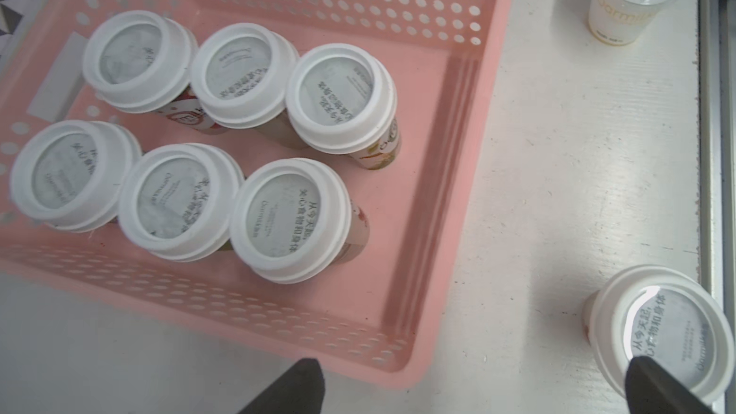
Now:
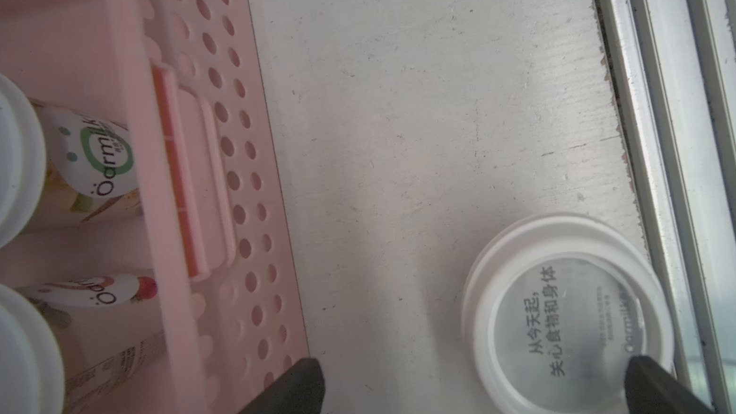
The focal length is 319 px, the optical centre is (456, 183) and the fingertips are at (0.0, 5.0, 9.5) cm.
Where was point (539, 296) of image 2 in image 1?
[651, 311]
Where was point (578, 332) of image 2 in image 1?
[668, 344]
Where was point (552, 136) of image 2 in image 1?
[651, 234]
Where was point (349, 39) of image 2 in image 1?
[538, 124]
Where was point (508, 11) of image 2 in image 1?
[642, 148]
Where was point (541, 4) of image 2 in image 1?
[665, 153]
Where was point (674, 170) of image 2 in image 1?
[731, 294]
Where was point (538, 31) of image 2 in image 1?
[658, 167]
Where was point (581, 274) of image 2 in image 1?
[682, 308]
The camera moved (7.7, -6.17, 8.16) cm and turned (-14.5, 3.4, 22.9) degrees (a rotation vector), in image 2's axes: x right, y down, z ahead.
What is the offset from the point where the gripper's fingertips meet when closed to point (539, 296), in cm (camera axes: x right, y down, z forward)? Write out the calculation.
Same point in image 1: (651, 311)
Lens distortion: small
Without the rotation = (651, 311) rotated by (14.5, -3.4, -22.9) degrees = (636, 149)
Parallax in y = 149 − 296 = -147 px
Pixels from centre = 149 − 183 = -34 px
Depth = (focal length × move down − pixels from centre × move ahead) / parallax = (319 × (-6.17) − (-34) × 8.16) / (-147) = (-1968.23 − (-277.44)) / (-147) = -1690.79 / (-147) = 11.5 cm
Right of the camera ≈ 3.0 cm
Down from the camera ≈ 3.8 cm
Offset = (right, down, depth) − fingertips = (3.0, 3.8, 11.5) − (0.0, 5.0, 9.5) = (3.0, -1.2, 2.0) cm
Would closing now pinch that exact spot? no
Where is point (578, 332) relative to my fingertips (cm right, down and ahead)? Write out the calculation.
Same point in image 1: (668, 344)
Lens distortion: small
Without the rotation = (668, 344) rotated by (14.5, -3.4, -22.9) degrees = (657, 170)
Parallax in y = 170 − 332 = -162 px
Pixels from centre = 170 − 183 = -13 px
Depth = (focal length × move down − pixels from centre × move ahead) / parallax = (319 × (-6.17) − (-13) × 8.16) / (-162) = (-1968.23 − (-106.08)) / (-162) = -1862.15 / (-162) = 11.5 cm
Right of the camera ≈ 4.4 cm
Down from the camera ≈ 5.0 cm
Offset = (right, down, depth) − fingertips = (4.4, 5.0, 11.5) − (0.0, 5.0, 9.5) = (4.4, 0.0, 2.0) cm
Would closing now pinch that exact spot? no
